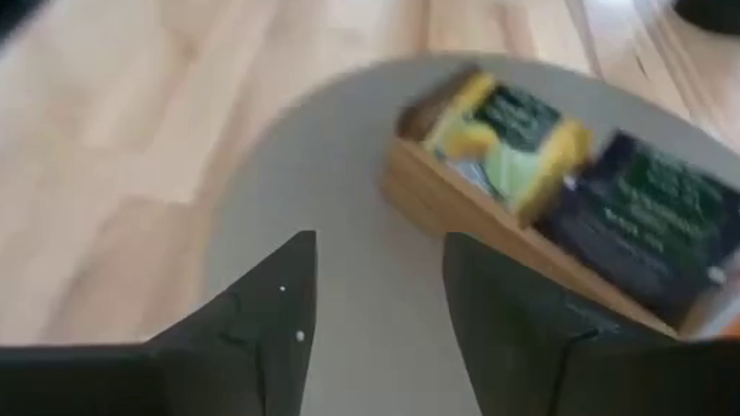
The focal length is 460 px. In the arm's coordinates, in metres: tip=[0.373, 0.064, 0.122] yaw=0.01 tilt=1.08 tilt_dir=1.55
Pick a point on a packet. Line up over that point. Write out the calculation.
Packet: at (504, 138)
Spot straight below the gripper: (349, 407)
Offset right in the picture: about 0.081 m
Offset up in the picture: about 0.123 m
Picture right, in the arm's axes = (cos(yaw), sin(yaw)) = (cos(0.01), sin(0.01)) = (1.000, 0.010)
Picture up, in the arm's axes = (-sin(yaw), cos(yaw)) = (-0.010, 1.000)
Move = offset right * picture right + offset up * picture up = 0.081 * (1.000, 0.010) + 0.123 * (-0.010, 1.000) = (0.080, 0.124) m
New position = tip + move = (0.373, 0.064) + (0.080, 0.124) = (0.453, 0.188) m
Length of the move = sqrt(0.080^2 + 0.124^2) = 0.148 m
Lined up to begin with (within 0.02 m)? 0.148 >= 0.02, so no
